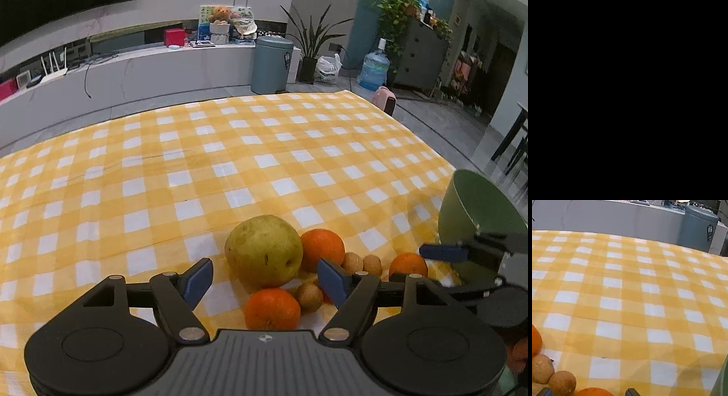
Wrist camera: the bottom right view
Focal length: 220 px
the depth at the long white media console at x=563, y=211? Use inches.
Approx. 61.2in
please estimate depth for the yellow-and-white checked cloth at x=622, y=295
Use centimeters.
Approx. 33.3cm
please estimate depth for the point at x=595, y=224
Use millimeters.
Approx. 1643mm
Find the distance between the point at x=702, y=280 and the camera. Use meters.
Approx. 0.434m
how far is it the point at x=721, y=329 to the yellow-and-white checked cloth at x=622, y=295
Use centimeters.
Approx. 15.7cm
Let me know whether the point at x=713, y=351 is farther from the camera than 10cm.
Yes
